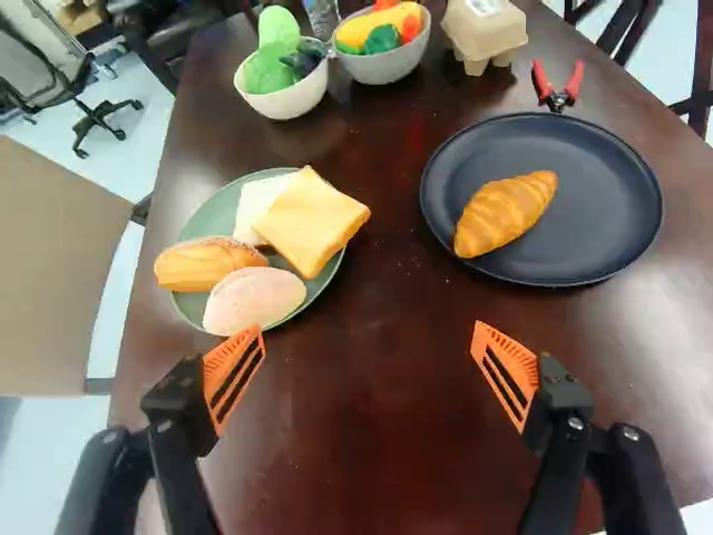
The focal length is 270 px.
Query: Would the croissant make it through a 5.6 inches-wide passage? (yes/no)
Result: Yes
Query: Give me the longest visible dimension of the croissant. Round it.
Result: 5 inches
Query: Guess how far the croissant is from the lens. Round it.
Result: 11 inches
